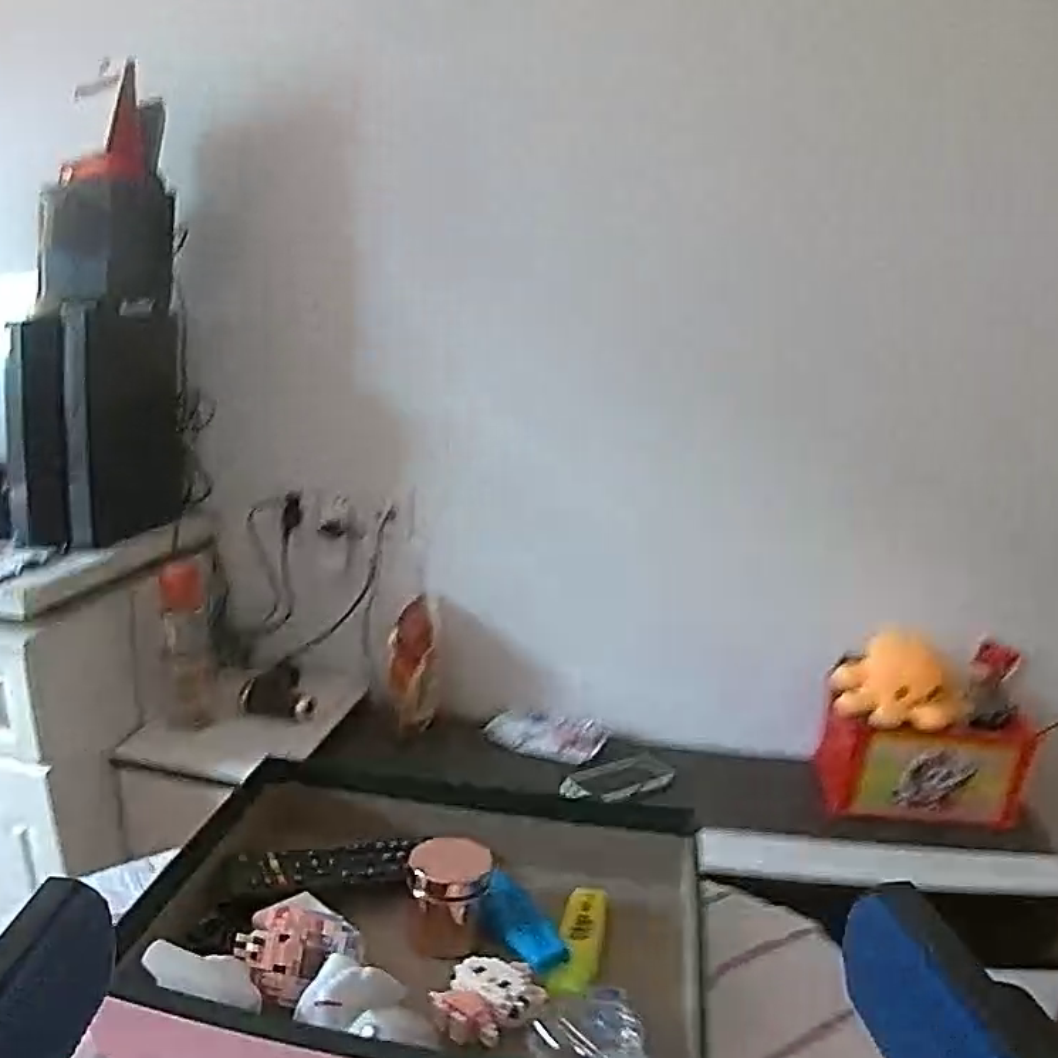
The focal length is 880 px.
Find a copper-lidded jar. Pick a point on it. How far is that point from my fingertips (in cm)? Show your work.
Where the fingertips would meet: pixel (478, 883), depth ≈ 12.9 cm
Copper-lidded jar: pixel (446, 869), depth ≈ 44.9 cm
Forward = object depth - fingertip depth = 44.9 - 12.9 = 32.0 cm
Right of the fingertips ≈ -1.4 cm
Down from the fingertips ≈ 8.3 cm
Straight-line distance = √(forward² + right² + down²) = √(32.0² + (-1.4)² + 8.3²) = 33.1 cm
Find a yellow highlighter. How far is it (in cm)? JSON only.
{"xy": [588, 908], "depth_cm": 48.7}
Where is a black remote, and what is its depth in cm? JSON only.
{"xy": [367, 862], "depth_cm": 50.2}
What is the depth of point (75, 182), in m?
1.111
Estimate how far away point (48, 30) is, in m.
1.316
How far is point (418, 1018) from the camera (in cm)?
35.7
